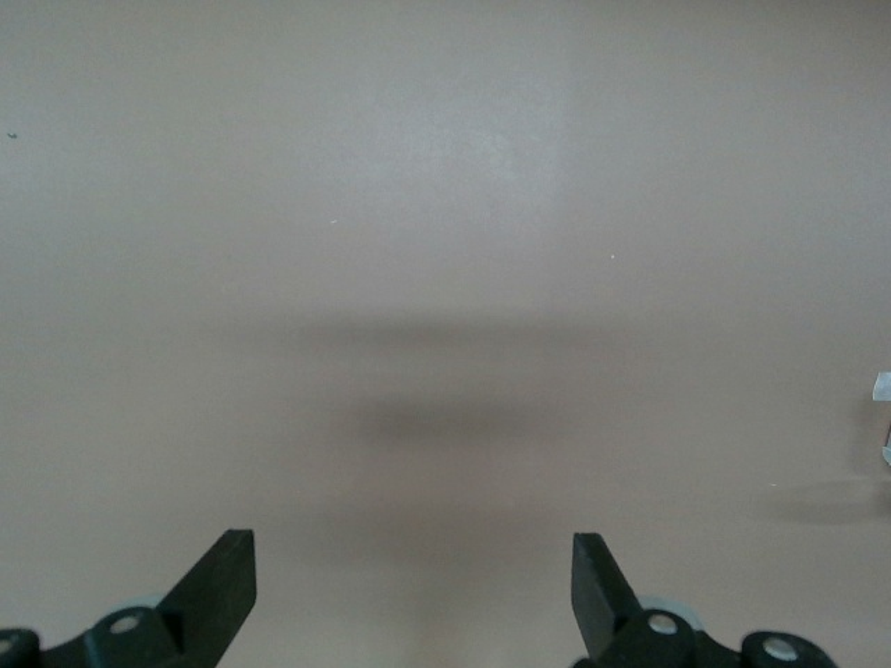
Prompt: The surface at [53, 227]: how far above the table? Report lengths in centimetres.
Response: 0.0 centimetres

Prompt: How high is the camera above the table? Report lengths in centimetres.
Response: 54.3 centimetres

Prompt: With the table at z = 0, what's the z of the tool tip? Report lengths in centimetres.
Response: 39.4 centimetres

